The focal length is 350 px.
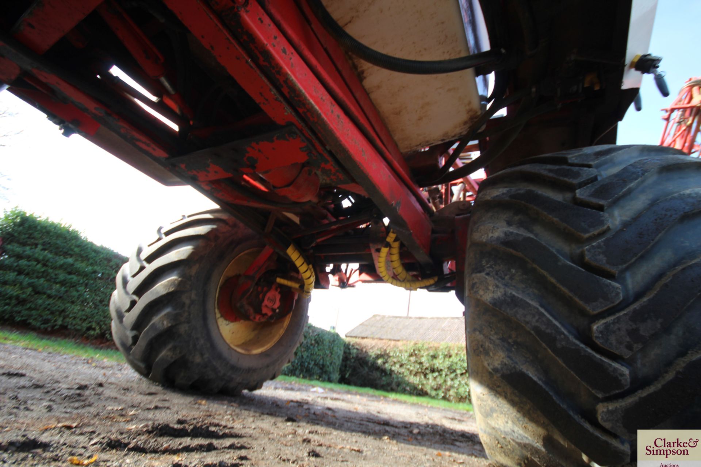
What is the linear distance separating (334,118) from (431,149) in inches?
42.3

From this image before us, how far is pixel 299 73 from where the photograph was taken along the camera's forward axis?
972 millimetres

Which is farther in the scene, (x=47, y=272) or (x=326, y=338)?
(x=326, y=338)

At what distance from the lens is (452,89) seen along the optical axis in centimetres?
148

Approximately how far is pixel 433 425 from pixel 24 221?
7876 mm

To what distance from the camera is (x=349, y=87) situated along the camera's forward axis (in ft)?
4.31

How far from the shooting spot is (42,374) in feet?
6.89

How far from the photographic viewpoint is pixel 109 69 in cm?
126

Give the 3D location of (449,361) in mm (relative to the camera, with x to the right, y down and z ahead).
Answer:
(3324, 4292, 11766)

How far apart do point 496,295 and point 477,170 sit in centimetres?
115

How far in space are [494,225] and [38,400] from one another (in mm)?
1905

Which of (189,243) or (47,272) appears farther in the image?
(47,272)

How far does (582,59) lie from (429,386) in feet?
39.8

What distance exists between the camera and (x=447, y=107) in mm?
1565

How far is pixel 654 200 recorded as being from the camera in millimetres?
1006

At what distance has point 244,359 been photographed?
2.34 meters

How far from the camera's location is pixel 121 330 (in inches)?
80.7

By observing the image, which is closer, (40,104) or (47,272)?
(40,104)

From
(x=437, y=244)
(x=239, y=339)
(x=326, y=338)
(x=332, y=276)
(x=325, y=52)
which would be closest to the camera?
(x=325, y=52)

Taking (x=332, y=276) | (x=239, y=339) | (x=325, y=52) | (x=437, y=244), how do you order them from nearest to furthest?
(x=325, y=52), (x=437, y=244), (x=239, y=339), (x=332, y=276)

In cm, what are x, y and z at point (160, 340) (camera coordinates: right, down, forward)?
(-107, 60, 197)

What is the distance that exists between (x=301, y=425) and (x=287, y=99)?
1765mm

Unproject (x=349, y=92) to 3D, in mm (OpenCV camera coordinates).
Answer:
(-3, -525, 1308)
